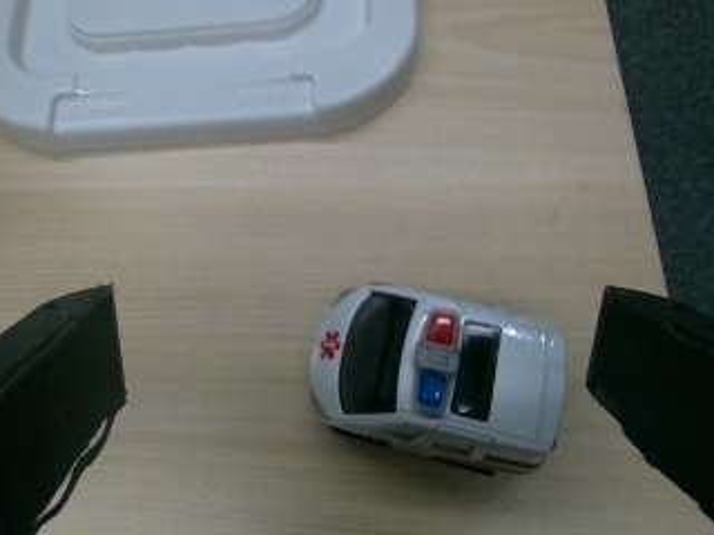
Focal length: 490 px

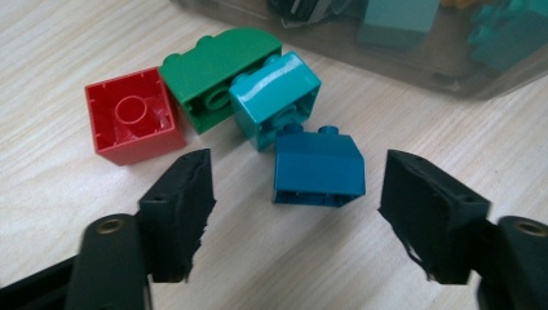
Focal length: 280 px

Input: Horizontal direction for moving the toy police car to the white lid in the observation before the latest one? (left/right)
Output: Left.
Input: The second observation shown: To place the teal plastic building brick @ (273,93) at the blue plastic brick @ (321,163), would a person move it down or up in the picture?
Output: Down.
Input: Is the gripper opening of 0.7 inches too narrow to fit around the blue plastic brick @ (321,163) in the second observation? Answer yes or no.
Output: Yes.
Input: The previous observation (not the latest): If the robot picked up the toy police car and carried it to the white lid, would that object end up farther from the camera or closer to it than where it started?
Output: Farther.
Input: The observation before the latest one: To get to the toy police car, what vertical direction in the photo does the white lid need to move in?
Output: Down.
